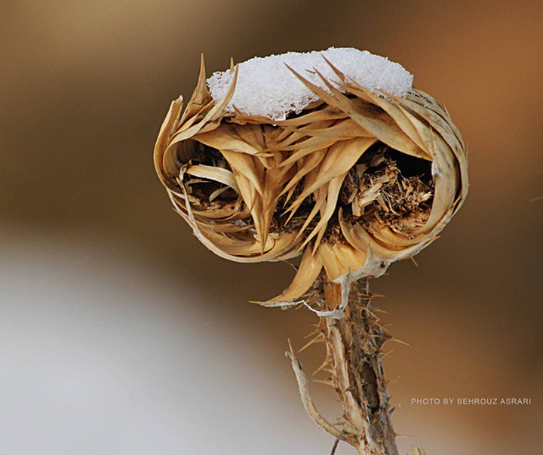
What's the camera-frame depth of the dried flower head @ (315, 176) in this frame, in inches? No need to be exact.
Looks like 5 inches.
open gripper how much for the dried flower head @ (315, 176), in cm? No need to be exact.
Roughly 5 centimeters.
